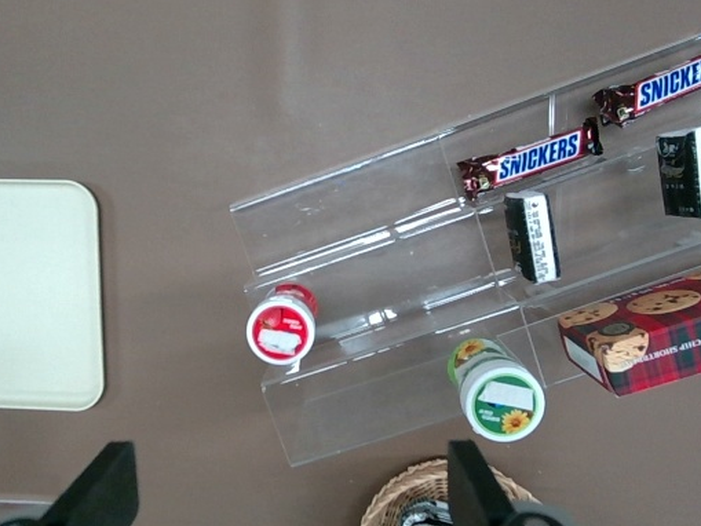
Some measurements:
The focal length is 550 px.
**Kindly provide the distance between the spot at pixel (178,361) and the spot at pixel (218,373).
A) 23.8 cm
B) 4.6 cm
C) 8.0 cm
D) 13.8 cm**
B

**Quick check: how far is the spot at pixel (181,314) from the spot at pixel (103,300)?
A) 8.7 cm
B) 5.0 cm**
A

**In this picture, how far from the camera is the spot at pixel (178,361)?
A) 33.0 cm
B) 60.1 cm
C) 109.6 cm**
B

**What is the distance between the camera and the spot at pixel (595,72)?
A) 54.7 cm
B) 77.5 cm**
A

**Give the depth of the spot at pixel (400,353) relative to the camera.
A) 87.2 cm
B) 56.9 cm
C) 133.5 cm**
B

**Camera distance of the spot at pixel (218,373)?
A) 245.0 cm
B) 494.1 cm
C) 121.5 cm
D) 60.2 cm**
D

